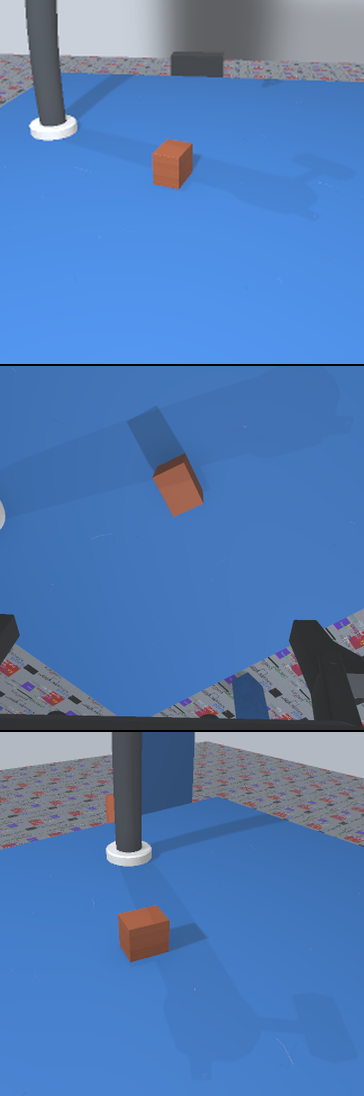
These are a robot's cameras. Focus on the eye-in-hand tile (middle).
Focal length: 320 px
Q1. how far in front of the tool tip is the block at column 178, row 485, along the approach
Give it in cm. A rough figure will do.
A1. Estimated 29 centimeters.

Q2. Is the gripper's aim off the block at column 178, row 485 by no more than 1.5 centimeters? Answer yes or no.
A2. No.

